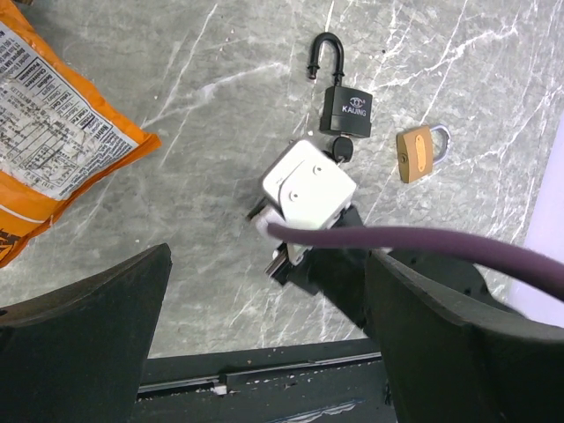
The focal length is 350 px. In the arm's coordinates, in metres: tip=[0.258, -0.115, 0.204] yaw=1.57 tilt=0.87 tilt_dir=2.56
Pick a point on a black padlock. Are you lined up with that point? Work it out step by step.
Black padlock: at (347, 107)
Going straight down, the gripper lands at: (158, 198)
Offset right in the image ≈ 0.194 m
Offset up in the image ≈ 0.088 m
Image right, in the arm's axes = (cos(yaw), sin(yaw)) = (cos(1.57), sin(1.57)) = (0.001, 1.000)
Image up, in the arm's axes = (-sin(yaw), cos(yaw)) = (-1.000, 0.001)
Move = offset right * image right + offset up * image up = 0.194 * (0.001, 1.000) + 0.088 * (-1.000, 0.001) = (-0.088, 0.194) m
Goal = tip + move = (0.258, -0.115) + (-0.088, 0.194) = (0.170, 0.079) m
Distance to move = sqrt((-0.088)^2 + 0.194^2) = 0.213 m
Lined up (within 0.02 m)? 0.213 >= 0.02, so no
